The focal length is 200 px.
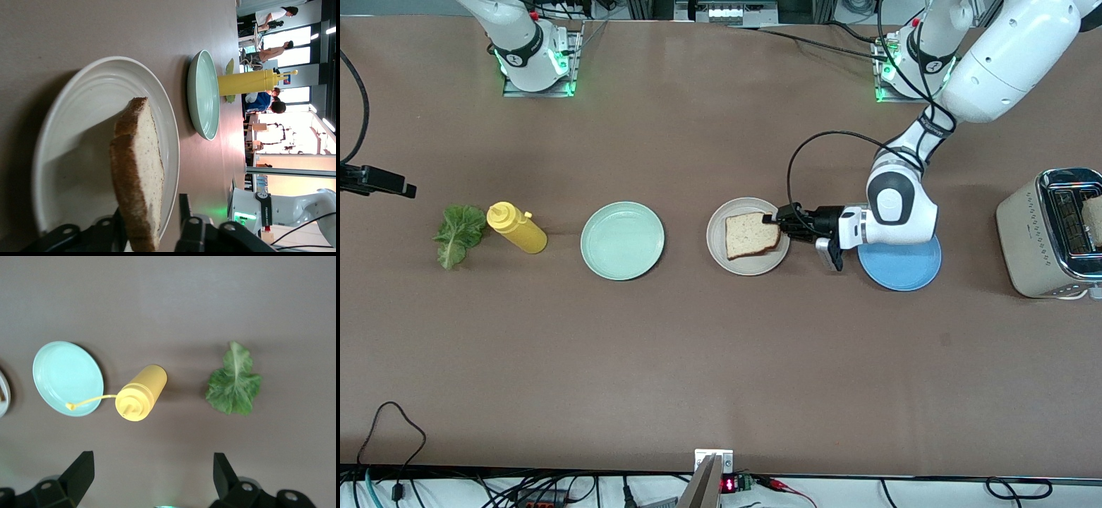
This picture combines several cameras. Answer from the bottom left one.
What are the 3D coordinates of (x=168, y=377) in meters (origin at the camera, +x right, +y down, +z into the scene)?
(-0.001, -0.013, 0.489)

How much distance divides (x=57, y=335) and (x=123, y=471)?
428 millimetres

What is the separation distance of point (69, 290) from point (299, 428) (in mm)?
622

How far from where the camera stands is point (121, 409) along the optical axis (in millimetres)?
336

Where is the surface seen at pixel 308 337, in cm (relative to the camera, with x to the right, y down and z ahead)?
(27.9, -9.2, 40.5)

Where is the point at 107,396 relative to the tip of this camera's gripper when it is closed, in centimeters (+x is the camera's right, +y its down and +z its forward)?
(-9.7, -3.6, 19.3)

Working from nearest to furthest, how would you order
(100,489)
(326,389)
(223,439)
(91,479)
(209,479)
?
(91,479)
(326,389)
(223,439)
(209,479)
(100,489)

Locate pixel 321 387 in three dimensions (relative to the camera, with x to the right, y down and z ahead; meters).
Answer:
(0.326, 0.010, 0.431)

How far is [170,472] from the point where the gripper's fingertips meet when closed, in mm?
461

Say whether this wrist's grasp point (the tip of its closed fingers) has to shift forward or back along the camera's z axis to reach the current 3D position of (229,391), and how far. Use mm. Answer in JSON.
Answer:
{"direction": "forward", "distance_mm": 288}

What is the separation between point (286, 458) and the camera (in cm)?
50.0

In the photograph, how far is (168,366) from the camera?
481mm

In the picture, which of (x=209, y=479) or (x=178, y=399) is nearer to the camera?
(x=178, y=399)

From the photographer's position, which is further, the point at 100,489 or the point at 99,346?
the point at 100,489

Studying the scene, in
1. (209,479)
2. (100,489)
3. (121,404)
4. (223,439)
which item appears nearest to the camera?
(121,404)

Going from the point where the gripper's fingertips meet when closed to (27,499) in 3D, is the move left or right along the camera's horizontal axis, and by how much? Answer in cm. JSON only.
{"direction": "left", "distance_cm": 6.0}

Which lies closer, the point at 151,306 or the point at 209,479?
the point at 151,306

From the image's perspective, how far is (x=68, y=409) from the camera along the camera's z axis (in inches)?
21.94

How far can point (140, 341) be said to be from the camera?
18.63 inches

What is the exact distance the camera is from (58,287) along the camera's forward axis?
469mm

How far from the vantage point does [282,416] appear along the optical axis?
0.467 m

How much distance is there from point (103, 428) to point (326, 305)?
592 mm

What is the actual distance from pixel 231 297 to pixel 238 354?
0.114 m

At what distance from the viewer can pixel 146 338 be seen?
0.468 m

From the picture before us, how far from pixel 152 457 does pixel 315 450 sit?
16.11 inches

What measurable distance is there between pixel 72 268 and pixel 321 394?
2.012ft

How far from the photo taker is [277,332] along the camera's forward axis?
1.353ft
